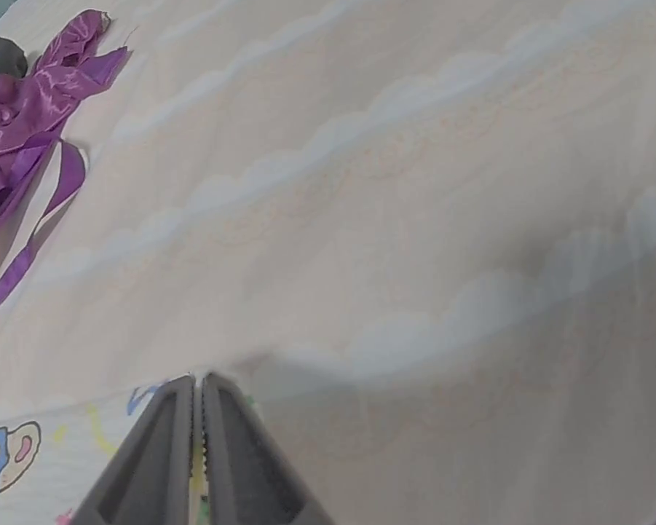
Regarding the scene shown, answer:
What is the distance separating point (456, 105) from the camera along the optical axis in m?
0.129

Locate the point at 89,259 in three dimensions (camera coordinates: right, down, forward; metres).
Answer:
(-0.116, 0.002, 0.161)

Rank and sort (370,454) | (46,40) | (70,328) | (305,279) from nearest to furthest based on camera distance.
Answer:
1. (370,454)
2. (305,279)
3. (70,328)
4. (46,40)

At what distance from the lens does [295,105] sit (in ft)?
0.499

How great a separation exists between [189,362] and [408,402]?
7.2cm

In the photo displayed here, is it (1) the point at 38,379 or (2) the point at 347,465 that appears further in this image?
(1) the point at 38,379

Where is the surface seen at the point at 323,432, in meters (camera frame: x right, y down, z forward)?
(0.001, 0.048, 0.108)

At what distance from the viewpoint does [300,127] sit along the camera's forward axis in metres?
0.147

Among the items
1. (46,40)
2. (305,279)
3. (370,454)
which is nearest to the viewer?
(370,454)

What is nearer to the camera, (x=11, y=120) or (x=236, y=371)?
(x=236, y=371)

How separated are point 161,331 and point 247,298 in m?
0.038

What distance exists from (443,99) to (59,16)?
1.784 feet

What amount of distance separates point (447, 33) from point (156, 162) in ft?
0.479

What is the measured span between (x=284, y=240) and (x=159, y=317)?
0.188ft

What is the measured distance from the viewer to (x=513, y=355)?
3.99 inches

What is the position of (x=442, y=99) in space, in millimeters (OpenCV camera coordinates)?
(44, -55, 131)

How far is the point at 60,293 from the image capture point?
0.160m

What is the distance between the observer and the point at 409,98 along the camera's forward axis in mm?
136

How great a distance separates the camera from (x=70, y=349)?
0.476 ft

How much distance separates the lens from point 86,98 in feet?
0.730

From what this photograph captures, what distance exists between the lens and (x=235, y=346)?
0.407 ft

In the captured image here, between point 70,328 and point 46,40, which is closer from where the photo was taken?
point 70,328

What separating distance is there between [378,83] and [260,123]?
0.172 feet
